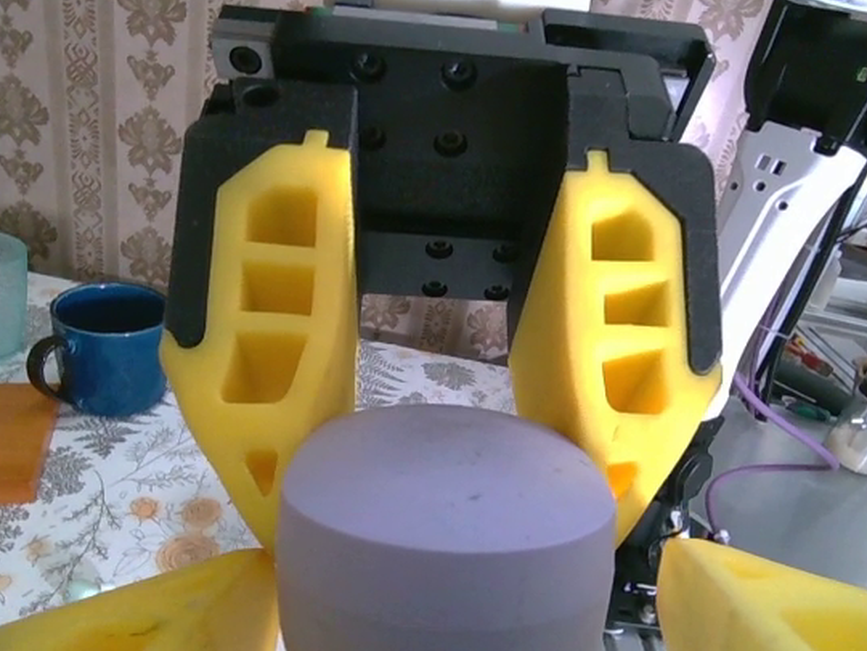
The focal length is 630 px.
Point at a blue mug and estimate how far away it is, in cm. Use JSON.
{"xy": [106, 368], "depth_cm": 48.6}
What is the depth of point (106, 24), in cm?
62.6
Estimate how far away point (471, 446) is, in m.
0.075
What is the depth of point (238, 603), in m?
0.079
